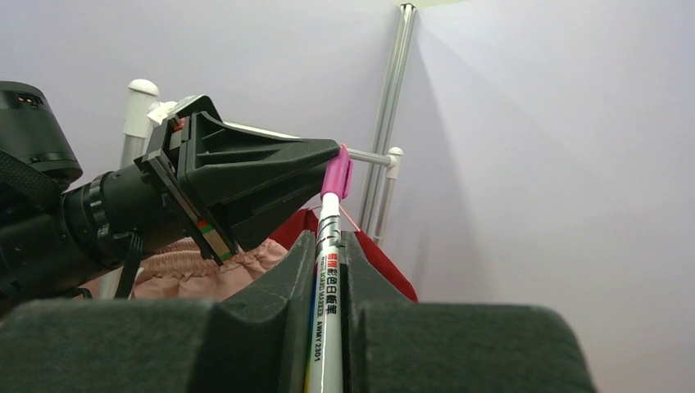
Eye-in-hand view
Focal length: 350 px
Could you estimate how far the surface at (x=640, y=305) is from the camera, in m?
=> I'd estimate 0.560 m.
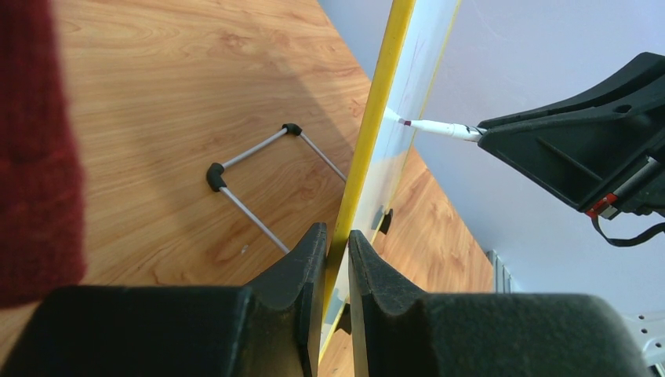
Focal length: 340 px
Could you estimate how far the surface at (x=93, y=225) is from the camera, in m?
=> I'd estimate 0.191 m.
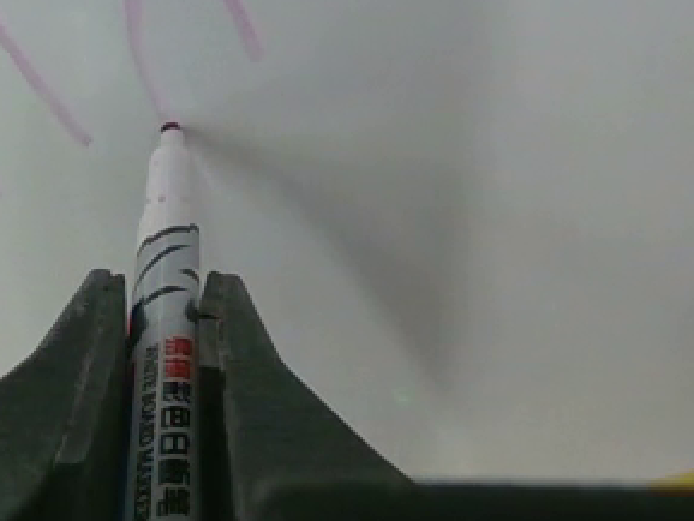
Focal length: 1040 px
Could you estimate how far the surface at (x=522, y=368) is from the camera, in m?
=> I'd estimate 0.206 m.
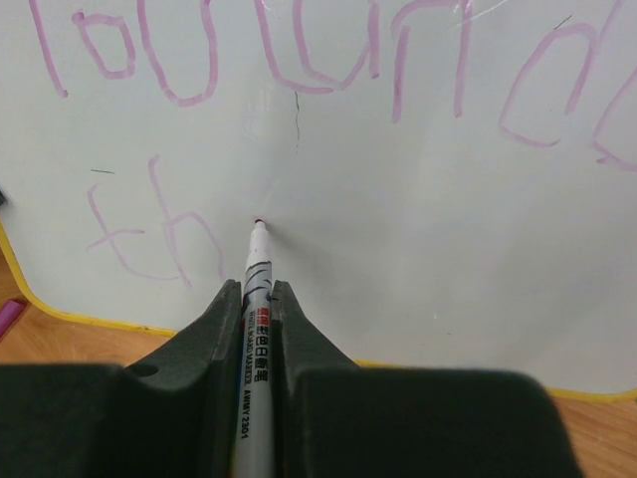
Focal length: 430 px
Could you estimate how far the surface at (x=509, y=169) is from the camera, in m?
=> I'd estimate 0.165 m.
